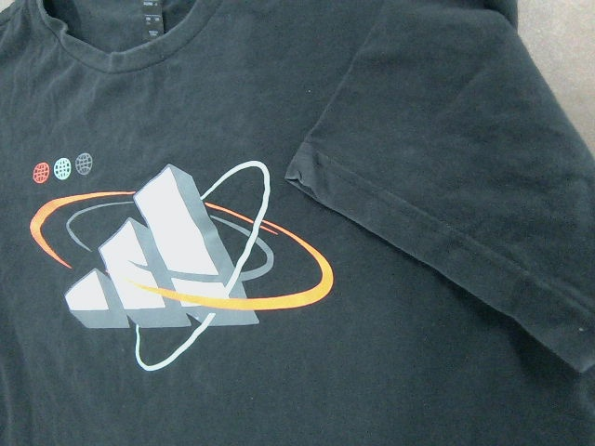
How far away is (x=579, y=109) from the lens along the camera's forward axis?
0.721 ft

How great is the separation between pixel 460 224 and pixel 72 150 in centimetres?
29.9

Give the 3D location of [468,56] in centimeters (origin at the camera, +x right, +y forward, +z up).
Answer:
(9.2, 23.3, 9.0)

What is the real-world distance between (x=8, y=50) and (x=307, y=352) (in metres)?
0.369

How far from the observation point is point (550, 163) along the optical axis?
210 mm

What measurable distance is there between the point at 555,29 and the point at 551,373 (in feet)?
0.585

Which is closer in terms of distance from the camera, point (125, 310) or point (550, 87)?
point (550, 87)

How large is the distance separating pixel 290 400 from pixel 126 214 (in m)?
0.178

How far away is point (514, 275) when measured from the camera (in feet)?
0.706

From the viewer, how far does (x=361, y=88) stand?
0.847 feet

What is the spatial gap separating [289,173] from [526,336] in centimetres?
16.0

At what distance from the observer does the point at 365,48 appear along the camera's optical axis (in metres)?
0.259

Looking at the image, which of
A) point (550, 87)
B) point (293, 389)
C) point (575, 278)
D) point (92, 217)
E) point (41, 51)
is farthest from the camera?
point (41, 51)

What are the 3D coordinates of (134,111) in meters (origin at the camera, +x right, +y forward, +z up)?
(-0.124, 0.324, 0.083)

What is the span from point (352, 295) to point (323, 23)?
0.565 ft

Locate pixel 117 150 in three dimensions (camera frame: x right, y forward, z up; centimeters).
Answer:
(-13.8, 32.8, 5.5)

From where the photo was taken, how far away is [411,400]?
0.236 metres

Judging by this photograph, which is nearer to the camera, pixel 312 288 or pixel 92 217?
pixel 312 288

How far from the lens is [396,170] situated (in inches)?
9.66

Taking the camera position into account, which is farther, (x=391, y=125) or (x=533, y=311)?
(x=391, y=125)

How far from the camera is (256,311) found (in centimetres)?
27.7

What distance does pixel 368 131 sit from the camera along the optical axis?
0.254 meters

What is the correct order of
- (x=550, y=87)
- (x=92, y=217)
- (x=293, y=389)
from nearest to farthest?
(x=550, y=87) < (x=293, y=389) < (x=92, y=217)
